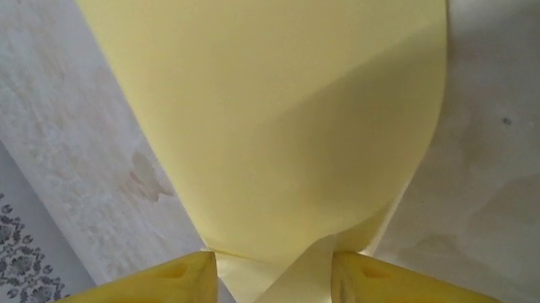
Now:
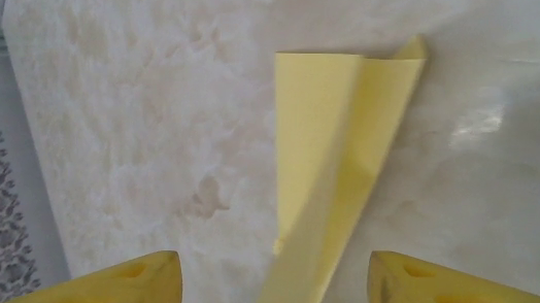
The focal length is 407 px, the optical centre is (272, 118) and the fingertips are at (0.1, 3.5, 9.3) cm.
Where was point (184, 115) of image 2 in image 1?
[85, 73]
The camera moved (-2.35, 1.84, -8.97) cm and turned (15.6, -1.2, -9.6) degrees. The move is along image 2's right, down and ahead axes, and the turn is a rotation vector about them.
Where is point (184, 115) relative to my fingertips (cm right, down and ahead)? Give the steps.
Same point in image 1: (85, 73)
Lens distortion: small
Corrected for the turn = (85, 73) rotated by (-15.6, 1.2, 9.6) degrees = (97, 154)
Disparity in x = 97 - 184 = -87 px
Pixels from centre = 97 - 272 = -175 px
Depth = (focal length * move right - pixels from centre * move ahead) / disparity = (407 * (-2.35) - (-175) * (-8.97)) / (-87) = (-956.45 - 1569.75) / (-87) = -2526.2 / (-87) = 29.0 cm
Right of the camera = (x - centre x) * depth / focal length = (184 - 272) * 29.0 / 407 = -6.3 cm
Down from the camera = (y - centre y) * depth / focal length = (115 - 118) * 29.0 / 407 = -0.2 cm
From the fingertips = (right, down, depth) - fingertips = (-6.3, -0.2, 29.0) - (0.1, 3.5, 9.3) = (-6.4, -3.7, 19.7) cm
If I closed now, would that point be between the fingertips? no
